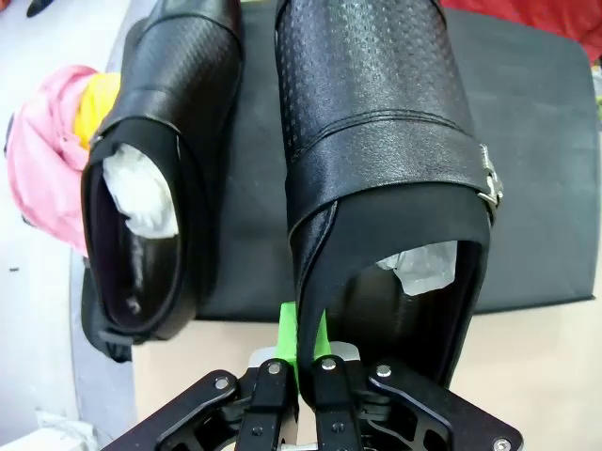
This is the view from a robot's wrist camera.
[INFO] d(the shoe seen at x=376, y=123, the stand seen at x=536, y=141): 8.4 inches.
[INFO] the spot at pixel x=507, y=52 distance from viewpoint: 8.7 inches.
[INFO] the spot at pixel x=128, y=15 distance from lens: 56.7 inches.
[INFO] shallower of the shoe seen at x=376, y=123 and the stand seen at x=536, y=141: The shoe.
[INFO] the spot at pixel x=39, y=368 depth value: 47.7 inches.
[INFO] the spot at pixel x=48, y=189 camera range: 21.2 inches.
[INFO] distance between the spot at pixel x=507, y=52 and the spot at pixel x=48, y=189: 29.4 inches.
